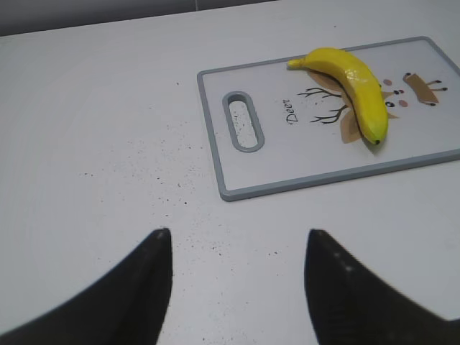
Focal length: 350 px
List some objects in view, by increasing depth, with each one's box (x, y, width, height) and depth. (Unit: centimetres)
- white cutting board: [198, 37, 262, 164], 42.2 cm
- yellow banana: [288, 47, 100, 97], 42.5 cm

